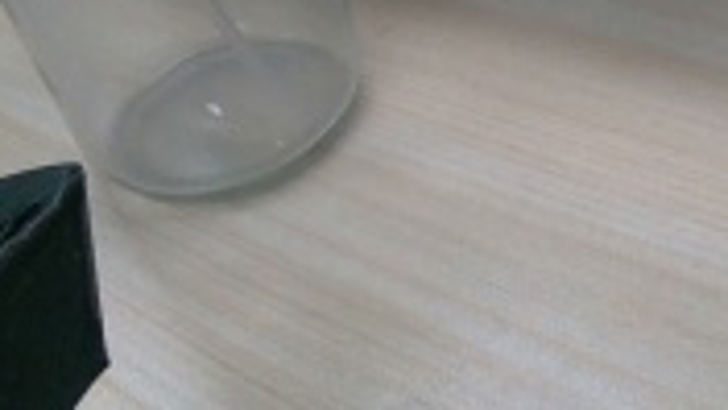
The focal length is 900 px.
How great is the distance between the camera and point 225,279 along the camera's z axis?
0.574ft

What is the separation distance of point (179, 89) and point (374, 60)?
5.9 centimetres

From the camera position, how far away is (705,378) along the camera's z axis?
14.2 cm

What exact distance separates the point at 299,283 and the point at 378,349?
0.072ft

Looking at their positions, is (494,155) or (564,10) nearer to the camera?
(494,155)

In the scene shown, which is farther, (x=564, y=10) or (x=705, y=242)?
(x=564, y=10)

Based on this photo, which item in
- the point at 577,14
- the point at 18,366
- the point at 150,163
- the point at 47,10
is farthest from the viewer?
the point at 577,14

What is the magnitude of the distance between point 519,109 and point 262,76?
0.185 feet

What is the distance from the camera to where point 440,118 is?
0.634ft

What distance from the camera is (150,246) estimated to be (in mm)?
184

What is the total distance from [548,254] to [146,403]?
7.5 cm

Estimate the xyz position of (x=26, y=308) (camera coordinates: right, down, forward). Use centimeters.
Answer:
(-2.9, 0.9, 8.1)

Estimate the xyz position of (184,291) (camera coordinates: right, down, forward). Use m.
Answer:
(-0.034, 0.016, 0.175)

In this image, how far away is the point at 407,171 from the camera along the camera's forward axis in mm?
185

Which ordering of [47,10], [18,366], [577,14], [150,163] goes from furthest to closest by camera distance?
[577,14]
[150,163]
[47,10]
[18,366]

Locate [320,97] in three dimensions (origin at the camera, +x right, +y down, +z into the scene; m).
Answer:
(-0.009, -0.022, 0.183)

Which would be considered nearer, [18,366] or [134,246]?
[18,366]

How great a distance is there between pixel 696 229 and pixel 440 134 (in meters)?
0.057

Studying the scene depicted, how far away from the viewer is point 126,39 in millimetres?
156

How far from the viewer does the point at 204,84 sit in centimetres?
16.6

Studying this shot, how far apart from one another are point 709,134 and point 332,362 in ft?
0.284

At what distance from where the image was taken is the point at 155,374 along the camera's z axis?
0.163 metres

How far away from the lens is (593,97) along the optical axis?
18.9 cm
